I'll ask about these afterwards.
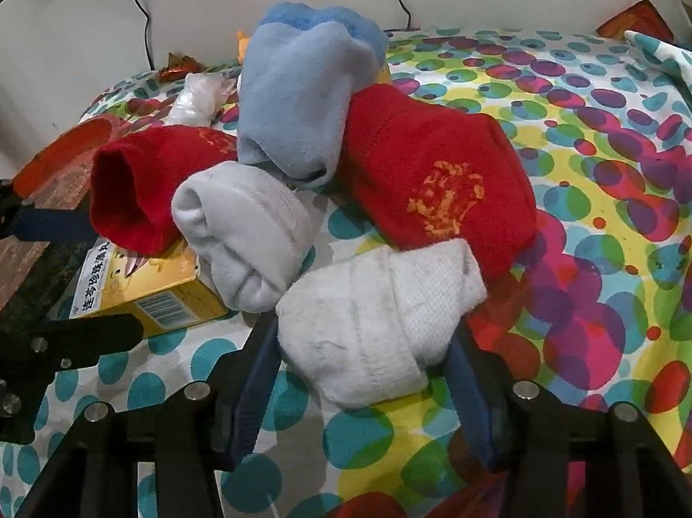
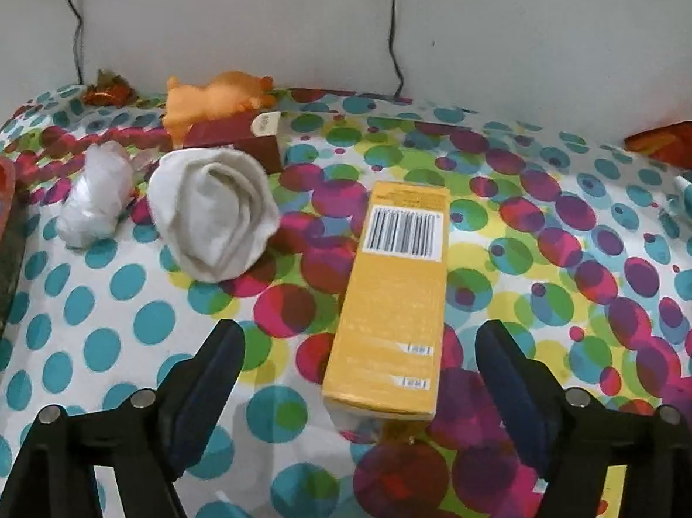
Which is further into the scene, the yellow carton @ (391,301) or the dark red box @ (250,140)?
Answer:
dark red box
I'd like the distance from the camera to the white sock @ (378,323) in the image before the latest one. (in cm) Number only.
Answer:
10.1
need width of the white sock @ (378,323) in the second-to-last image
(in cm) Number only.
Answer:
6.7
